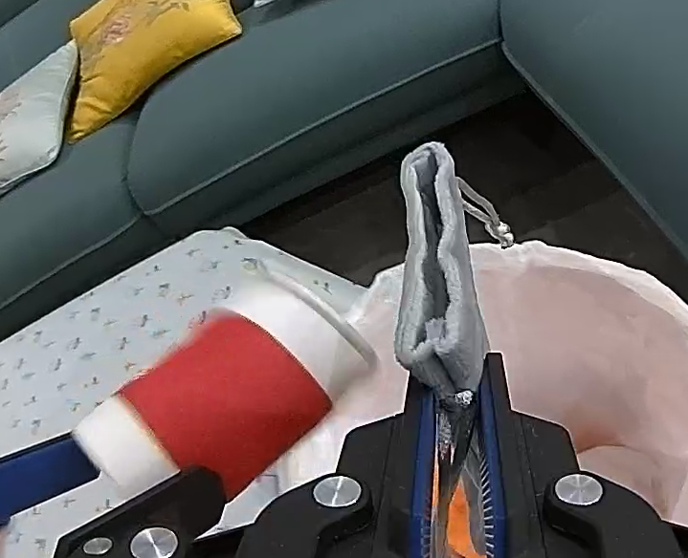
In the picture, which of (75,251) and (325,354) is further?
(75,251)

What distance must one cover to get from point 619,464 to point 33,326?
621 mm

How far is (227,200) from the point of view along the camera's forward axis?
3.245 feet

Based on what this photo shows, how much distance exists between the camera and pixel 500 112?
4.063 feet

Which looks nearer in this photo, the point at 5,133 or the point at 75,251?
the point at 75,251

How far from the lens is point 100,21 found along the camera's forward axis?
3.831 ft

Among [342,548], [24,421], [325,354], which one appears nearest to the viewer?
[342,548]

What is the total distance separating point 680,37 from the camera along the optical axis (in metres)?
0.52

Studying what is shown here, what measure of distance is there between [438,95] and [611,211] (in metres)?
0.36

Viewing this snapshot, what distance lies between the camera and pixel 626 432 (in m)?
0.41

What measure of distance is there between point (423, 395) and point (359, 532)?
35 mm

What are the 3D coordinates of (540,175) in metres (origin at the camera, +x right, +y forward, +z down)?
(0.370, 1.072, -0.197)

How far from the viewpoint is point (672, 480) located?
0.33 m

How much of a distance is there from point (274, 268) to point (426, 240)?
42.0 cm

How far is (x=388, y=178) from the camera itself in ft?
4.08

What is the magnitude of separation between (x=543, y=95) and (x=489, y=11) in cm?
21.6

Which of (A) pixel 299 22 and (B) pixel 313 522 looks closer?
(B) pixel 313 522

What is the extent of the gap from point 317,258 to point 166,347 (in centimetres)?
69.4

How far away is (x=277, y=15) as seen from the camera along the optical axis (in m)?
1.02

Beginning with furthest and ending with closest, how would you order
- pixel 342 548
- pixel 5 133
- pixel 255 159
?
pixel 5 133
pixel 255 159
pixel 342 548

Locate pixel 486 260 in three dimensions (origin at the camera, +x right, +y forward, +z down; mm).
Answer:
(88, 361, -11)

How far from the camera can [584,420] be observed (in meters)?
0.43

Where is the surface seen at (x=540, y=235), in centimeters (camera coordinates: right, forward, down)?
(33.6, 98.2, -7.4)
